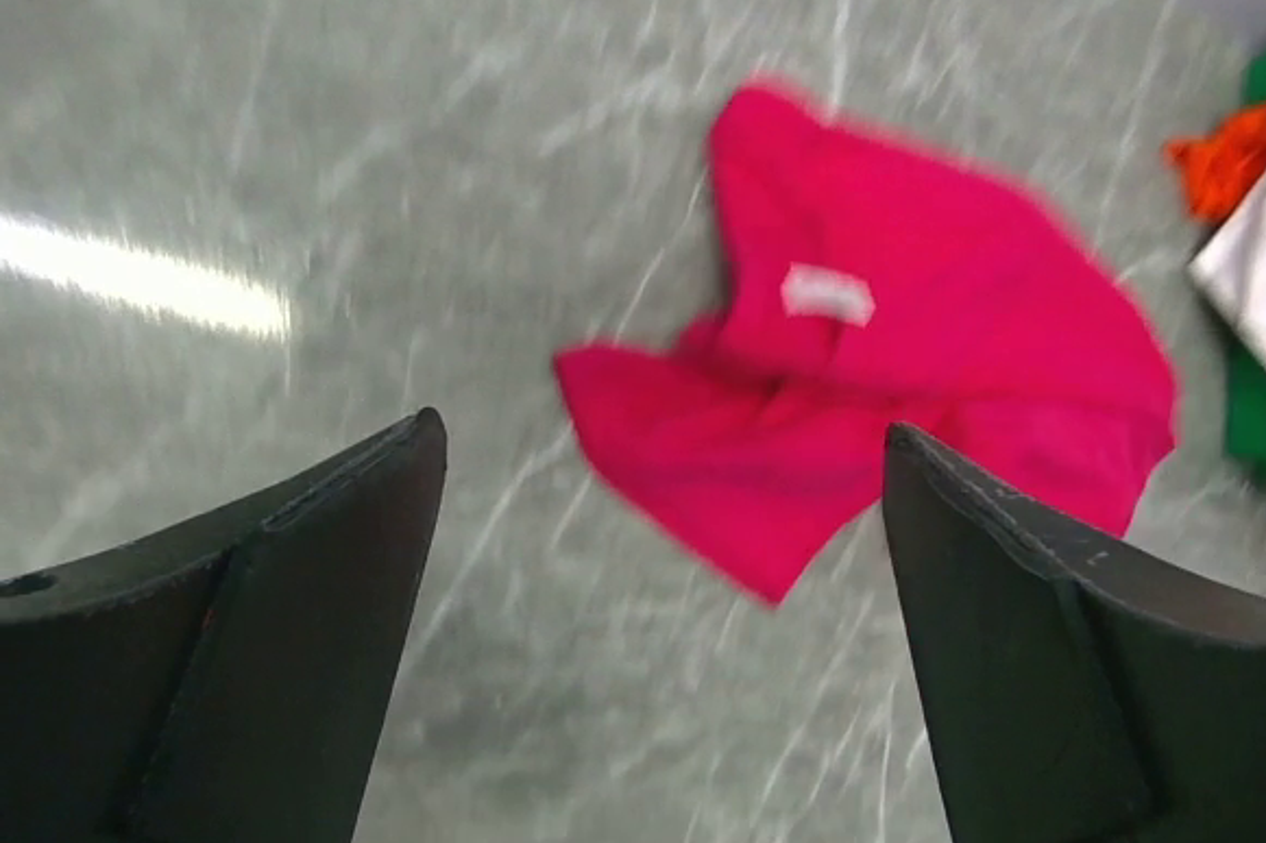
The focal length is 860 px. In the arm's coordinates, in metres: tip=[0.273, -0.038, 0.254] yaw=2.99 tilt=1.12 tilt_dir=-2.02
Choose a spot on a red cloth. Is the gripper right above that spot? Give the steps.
Red cloth: at (994, 340)
Spot straight below the gripper: (385, 454)
Error right in the image ~ 0.329 m
Error up in the image ~ 0.072 m
Image right, in the arm's axes = (cos(yaw), sin(yaw)) = (cos(2.99), sin(2.99)) = (-0.989, 0.151)
Image up, in the arm's axes = (-sin(yaw), cos(yaw)) = (-0.151, -0.989)
Move = error right * image right + error up * image up = 0.329 * (-0.989, 0.151) + 0.072 * (-0.151, -0.989) = (-0.336, -0.022) m
Goal = tip + move = (0.273, -0.038) + (-0.336, -0.022) = (-0.063, -0.060) m
Length of the move = sqrt((-0.336)**2 + (-0.022)**2) = 0.337 m
Lined up (within 0.02 m)? 0.337 >= 0.02, so no
